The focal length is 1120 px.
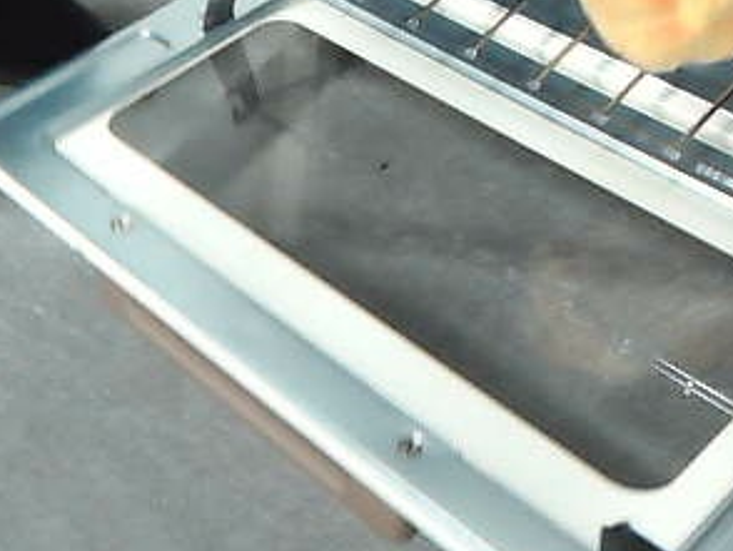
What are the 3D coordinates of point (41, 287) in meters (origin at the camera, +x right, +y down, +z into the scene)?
(-0.125, 0.005, 0.425)

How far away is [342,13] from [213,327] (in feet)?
0.572

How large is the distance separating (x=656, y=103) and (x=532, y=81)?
0.148 ft

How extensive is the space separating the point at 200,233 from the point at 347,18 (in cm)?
13.7

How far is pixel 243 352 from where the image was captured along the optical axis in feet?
1.035

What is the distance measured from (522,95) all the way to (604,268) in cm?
6.5

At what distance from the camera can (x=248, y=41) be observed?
48.4cm

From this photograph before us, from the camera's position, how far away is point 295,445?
369 millimetres

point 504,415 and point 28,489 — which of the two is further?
point 28,489

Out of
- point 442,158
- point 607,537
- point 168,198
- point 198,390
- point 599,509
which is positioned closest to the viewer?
point 607,537

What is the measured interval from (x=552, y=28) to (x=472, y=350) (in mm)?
114

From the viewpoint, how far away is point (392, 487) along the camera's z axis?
0.940 feet

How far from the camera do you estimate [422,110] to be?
1.464 feet

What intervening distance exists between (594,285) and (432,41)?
10.9cm

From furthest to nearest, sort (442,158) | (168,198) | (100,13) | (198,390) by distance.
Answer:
(100,13)
(442,158)
(198,390)
(168,198)

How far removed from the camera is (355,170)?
1.425ft

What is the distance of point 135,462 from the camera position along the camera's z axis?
0.376 m

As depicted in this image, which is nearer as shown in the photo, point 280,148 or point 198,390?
point 198,390

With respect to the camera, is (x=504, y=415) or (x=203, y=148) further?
(x=203, y=148)

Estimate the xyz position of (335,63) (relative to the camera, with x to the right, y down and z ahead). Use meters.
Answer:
(-0.013, -0.088, 0.469)

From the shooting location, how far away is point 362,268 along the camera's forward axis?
407 millimetres

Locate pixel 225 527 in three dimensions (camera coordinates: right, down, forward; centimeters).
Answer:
(-4.5, 8.1, 35.8)

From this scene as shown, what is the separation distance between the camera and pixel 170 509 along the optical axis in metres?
0.364
